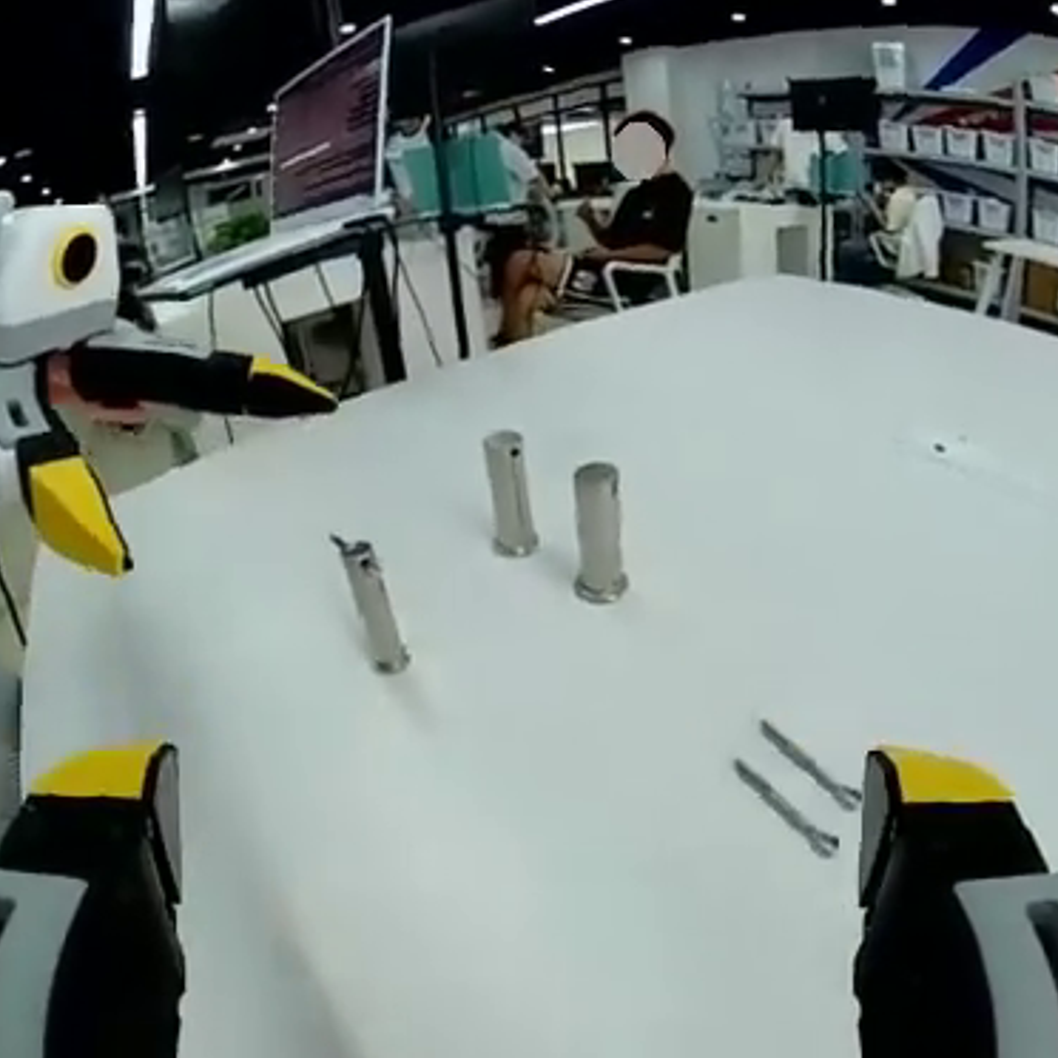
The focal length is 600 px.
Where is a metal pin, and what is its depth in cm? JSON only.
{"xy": [513, 513], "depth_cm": 31.1}
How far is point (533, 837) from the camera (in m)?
0.175
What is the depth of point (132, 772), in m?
0.083
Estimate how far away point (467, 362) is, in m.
0.647
